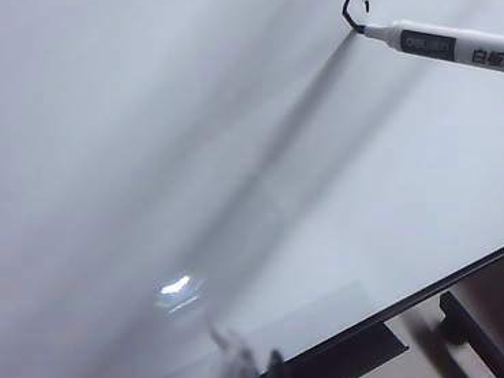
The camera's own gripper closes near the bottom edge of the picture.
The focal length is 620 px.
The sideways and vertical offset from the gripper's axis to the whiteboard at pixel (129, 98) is 0.07 metres to the left and 0.04 metres down.
